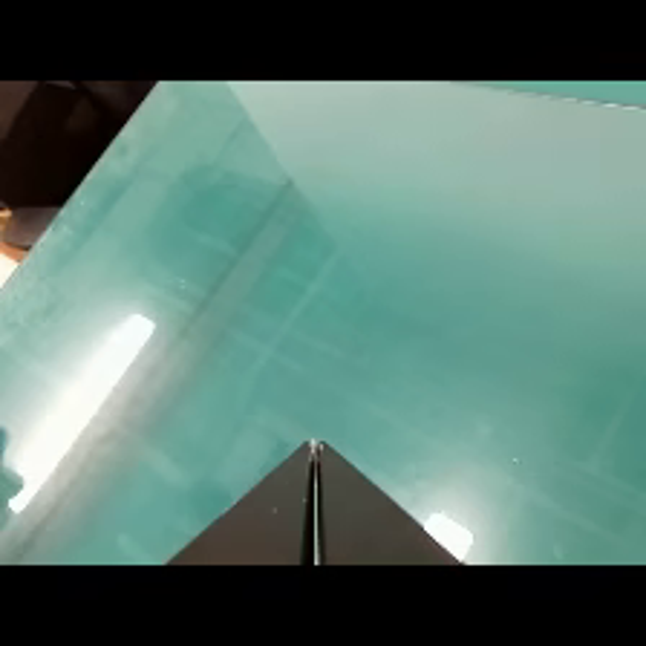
Camera distance of the spot at (177, 436)? Tell me briefly.
Answer:
Around 23.1 inches.
Camera distance of the spot at (641, 436)? Tell me briefly.
Answer:
Around 16.6 inches.
Camera distance of the spot at (87, 312)? Tell me briefly.
Answer:
Around 28.1 inches.
Camera distance of the spot at (399, 494)? Tell me briefly.
Answer:
Around 18.7 inches.
Camera distance of the spot at (347, 483)? Tell me briefly.
Answer:
Around 5.4 inches.
